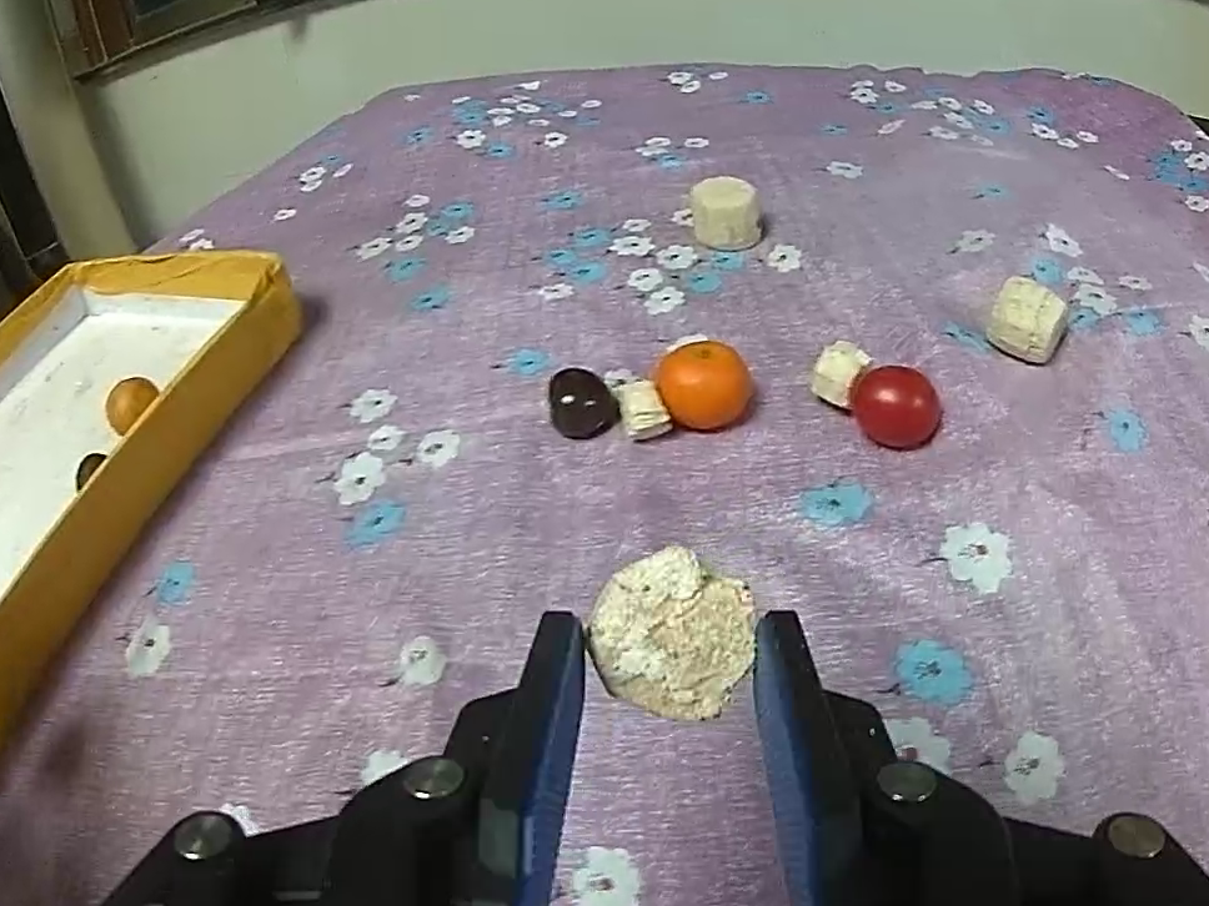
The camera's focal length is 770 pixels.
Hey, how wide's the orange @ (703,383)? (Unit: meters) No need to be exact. 0.03 m.
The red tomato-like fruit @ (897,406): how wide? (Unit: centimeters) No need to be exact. 3 cm.
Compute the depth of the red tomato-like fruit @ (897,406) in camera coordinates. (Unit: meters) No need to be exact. 0.26 m.
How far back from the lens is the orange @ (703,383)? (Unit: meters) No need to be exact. 0.27 m.
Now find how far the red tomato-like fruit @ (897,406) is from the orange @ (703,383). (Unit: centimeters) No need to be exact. 7 cm.
